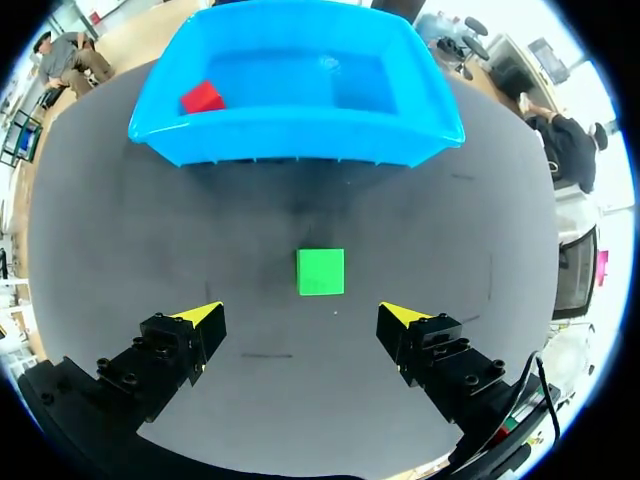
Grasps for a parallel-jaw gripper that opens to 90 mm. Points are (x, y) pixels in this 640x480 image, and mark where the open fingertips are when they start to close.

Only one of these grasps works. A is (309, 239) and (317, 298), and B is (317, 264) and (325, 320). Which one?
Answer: A

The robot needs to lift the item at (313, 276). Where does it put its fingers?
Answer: [[283, 269], [350, 269]]

